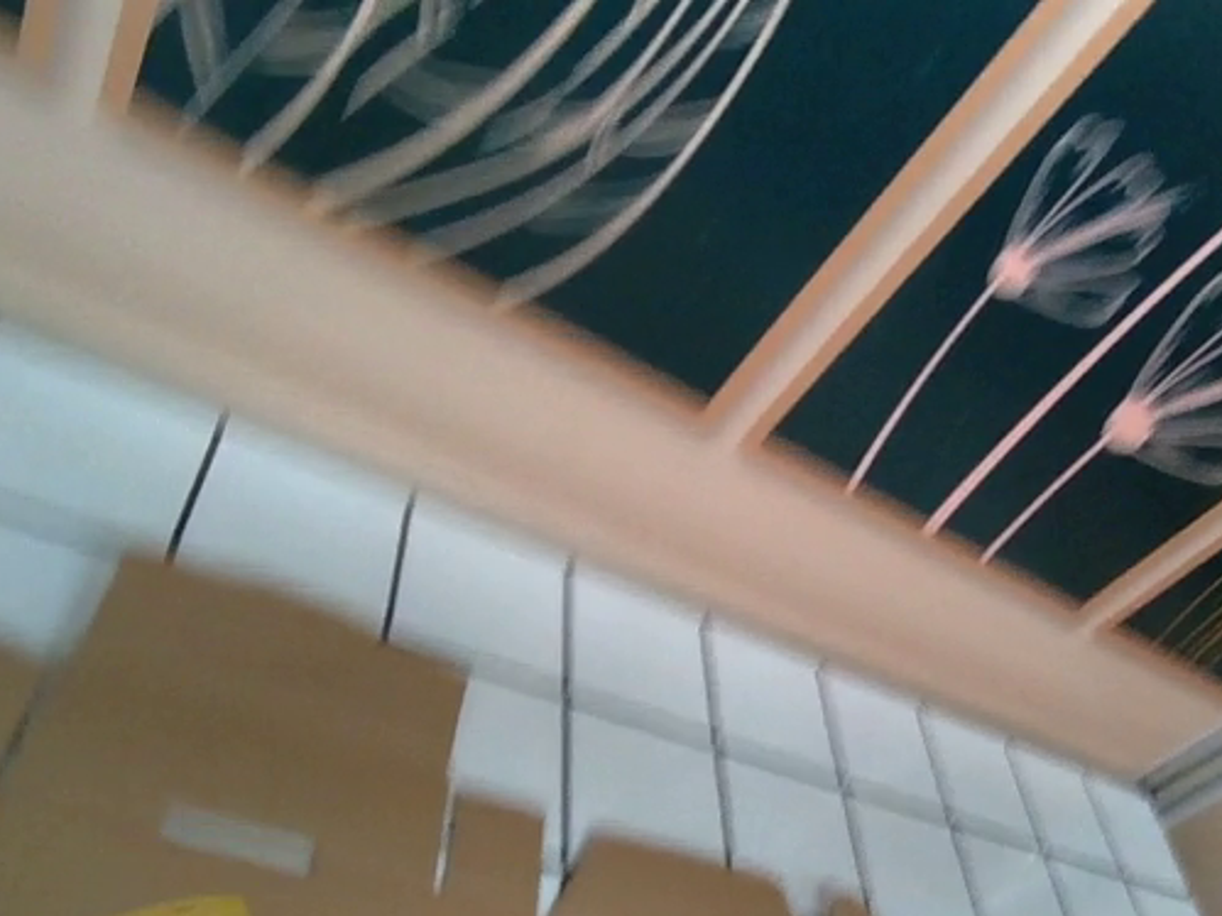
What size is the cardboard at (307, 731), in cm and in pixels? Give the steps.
Physical span ≈ 15.6 cm
Edges: (59, 673), (447, 764)
Span in pixels = √((447 - 59)² + (764 - 673)²) = 399 px
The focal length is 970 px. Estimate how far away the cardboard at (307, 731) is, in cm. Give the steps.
Depth = focal length × physical span / span in pixels = 970 × 15.6 / 399 = 37.9 cm
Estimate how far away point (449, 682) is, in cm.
47.0
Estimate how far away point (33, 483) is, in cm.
40.6
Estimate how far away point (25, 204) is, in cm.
44.1
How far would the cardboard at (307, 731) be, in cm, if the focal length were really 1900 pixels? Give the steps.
Depth = focal length × physical span / span in pixels = 1900 × 15.6 / 399 = 74.3 cm
